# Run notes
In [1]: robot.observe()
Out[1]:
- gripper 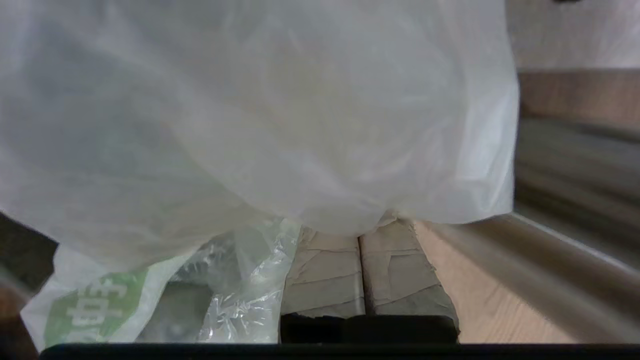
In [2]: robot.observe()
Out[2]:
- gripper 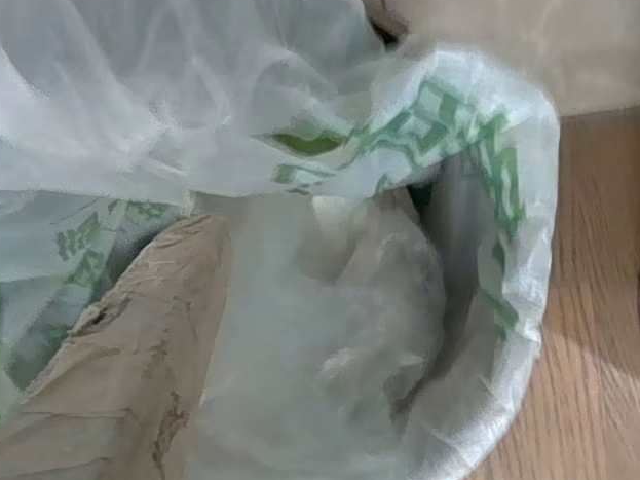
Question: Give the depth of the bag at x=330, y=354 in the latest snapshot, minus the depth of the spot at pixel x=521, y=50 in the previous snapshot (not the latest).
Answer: -21.7 centimetres.

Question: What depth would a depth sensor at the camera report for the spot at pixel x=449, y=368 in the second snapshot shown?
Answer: 24.0 centimetres.

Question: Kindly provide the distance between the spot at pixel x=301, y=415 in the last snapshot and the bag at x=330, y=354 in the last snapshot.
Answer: 2.4 centimetres.

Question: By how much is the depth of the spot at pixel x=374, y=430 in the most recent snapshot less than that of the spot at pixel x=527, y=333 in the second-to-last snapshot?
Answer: 33.0 centimetres.

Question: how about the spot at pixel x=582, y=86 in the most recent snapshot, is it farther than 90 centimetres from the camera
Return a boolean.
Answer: False

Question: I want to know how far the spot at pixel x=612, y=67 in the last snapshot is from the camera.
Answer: 50.3 centimetres.

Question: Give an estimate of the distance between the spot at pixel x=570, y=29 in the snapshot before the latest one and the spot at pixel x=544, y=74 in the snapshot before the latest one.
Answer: 7.1 centimetres.

